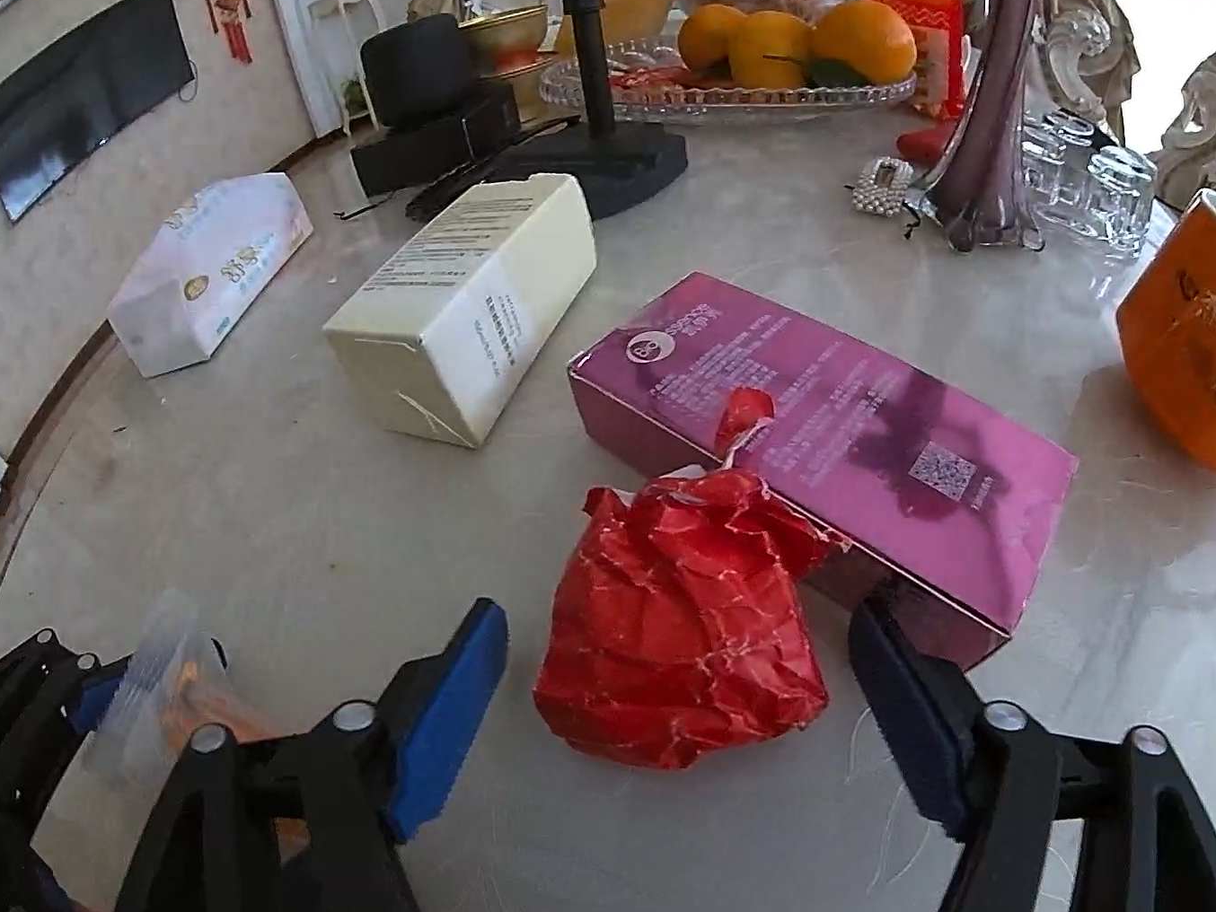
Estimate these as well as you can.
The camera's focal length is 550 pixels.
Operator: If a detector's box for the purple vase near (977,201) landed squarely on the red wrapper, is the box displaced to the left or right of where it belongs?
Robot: Left
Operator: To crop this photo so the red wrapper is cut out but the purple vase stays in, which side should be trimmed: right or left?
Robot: Left
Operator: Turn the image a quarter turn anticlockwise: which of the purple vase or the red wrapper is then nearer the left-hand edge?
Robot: The purple vase
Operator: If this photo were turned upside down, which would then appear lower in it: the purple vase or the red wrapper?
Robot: The purple vase
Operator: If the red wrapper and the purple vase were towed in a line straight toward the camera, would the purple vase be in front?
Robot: No
